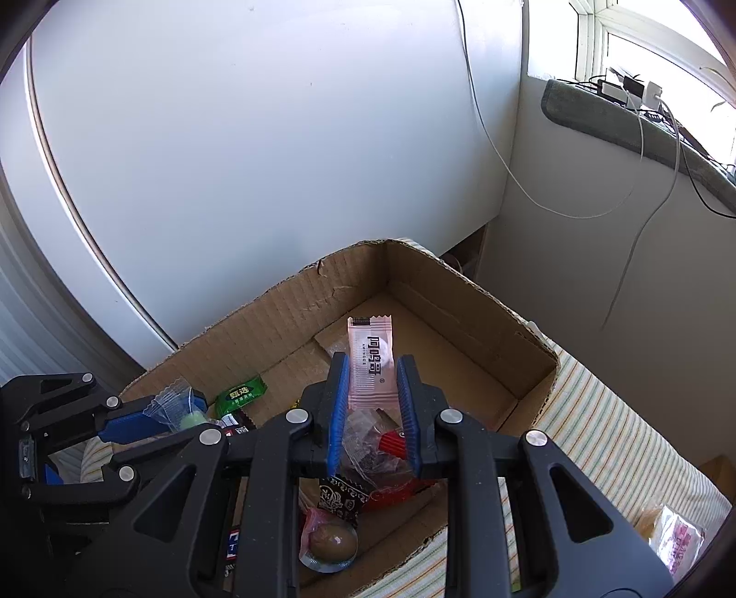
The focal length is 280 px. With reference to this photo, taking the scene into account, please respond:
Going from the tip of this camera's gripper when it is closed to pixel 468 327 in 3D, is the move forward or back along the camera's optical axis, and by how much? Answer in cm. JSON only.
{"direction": "forward", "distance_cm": 6.9}

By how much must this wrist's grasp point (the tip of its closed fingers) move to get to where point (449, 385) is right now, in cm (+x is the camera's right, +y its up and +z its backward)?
(5.8, -3.3, -6.6)

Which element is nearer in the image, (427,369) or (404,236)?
(427,369)

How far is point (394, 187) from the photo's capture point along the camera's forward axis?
0.324 metres

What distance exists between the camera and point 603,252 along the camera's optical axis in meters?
0.387

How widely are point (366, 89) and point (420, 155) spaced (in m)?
0.120

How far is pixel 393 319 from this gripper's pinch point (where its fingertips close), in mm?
111

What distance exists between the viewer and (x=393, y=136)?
27.7 centimetres

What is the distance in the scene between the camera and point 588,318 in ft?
1.536

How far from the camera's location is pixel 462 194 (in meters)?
0.428

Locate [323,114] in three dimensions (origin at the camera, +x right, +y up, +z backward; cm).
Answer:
(-4.1, 15.5, -21.3)

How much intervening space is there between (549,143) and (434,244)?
29.5 cm

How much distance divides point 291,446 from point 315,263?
152mm

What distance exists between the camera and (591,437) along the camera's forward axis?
5.77 inches

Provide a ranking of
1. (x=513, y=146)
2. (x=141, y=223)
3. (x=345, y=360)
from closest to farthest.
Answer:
(x=345, y=360), (x=141, y=223), (x=513, y=146)

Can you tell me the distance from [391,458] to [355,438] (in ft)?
0.079

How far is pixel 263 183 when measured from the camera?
21.7 cm

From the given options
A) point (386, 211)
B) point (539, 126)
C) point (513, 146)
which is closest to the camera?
point (386, 211)

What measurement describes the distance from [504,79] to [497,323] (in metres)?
0.415

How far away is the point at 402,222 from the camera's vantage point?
37.0 cm

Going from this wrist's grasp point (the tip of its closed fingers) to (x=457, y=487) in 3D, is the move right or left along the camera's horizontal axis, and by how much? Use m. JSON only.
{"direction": "right", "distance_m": 0.020}

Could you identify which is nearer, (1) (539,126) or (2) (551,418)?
(2) (551,418)

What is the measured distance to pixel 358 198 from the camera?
298 mm

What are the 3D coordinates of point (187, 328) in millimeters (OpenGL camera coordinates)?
(-178, -37, -235)

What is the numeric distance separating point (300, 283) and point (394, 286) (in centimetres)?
8.6

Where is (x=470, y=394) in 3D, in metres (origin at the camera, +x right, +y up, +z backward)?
(0.074, -0.076, -0.189)

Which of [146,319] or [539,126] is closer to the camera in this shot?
[146,319]
